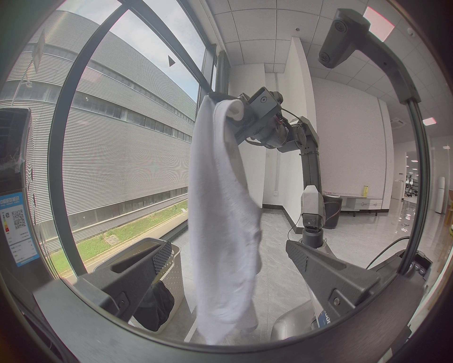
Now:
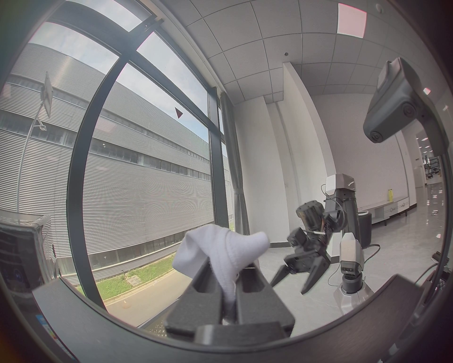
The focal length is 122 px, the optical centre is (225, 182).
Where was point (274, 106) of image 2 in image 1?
[273, 77]
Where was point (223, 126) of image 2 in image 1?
[215, 84]
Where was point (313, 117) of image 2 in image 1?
[307, 93]
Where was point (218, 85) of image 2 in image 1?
[219, 43]
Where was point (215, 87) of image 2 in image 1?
[214, 44]
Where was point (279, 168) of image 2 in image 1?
hidden
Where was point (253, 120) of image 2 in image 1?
[248, 86]
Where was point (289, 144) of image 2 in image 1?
hidden
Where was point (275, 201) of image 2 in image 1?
[254, 168]
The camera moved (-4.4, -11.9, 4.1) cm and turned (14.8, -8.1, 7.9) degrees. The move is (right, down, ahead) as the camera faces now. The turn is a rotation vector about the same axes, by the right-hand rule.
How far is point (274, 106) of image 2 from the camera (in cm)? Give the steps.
Same point in image 1: (273, 77)
Lens distortion: too large to triangulate
Estimated depth ~ 219.2 cm
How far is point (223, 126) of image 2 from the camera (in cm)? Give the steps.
Same point in image 1: (215, 84)
Lens distortion: too large to triangulate
Estimated depth ~ 190.5 cm
